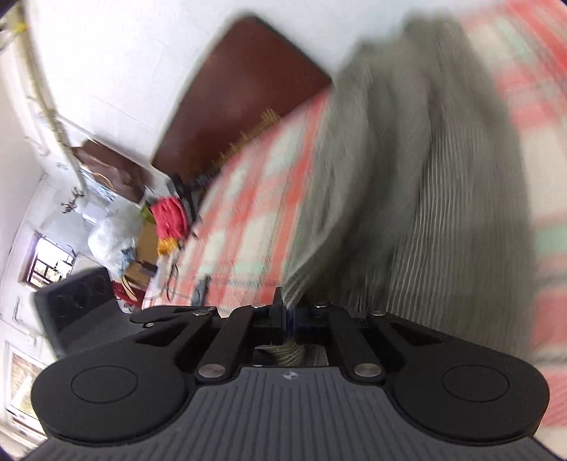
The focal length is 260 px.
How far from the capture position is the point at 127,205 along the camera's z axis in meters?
1.26

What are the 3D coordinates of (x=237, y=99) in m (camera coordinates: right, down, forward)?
(-0.122, -0.292, 0.545)

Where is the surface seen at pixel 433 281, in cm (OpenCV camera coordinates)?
(9.5, 3.5, 15.8)

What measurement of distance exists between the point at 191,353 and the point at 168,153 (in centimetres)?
93.2

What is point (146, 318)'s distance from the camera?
182 mm

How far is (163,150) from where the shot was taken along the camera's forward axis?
2.754ft

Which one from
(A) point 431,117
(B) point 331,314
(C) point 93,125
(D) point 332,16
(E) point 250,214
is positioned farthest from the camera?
(C) point 93,125

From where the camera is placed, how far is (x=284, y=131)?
522mm

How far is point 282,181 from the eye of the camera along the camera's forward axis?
42.6cm

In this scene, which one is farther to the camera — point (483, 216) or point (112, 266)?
point (112, 266)

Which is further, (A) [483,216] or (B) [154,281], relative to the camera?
(B) [154,281]

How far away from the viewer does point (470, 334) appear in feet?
0.40

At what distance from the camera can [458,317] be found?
0.13 m

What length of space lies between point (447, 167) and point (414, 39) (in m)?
0.22

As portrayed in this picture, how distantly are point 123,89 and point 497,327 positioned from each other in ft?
2.95

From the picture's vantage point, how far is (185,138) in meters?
0.74

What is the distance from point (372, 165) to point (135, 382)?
23.7 cm

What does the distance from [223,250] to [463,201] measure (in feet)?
1.43

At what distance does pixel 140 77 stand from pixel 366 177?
0.66 m

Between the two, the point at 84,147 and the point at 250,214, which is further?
the point at 84,147

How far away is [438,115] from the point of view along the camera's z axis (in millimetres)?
204

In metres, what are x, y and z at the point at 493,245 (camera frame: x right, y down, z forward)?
(0.127, 0.010, 0.132)

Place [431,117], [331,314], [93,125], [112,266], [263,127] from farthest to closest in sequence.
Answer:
[112,266] → [93,125] → [263,127] → [431,117] → [331,314]
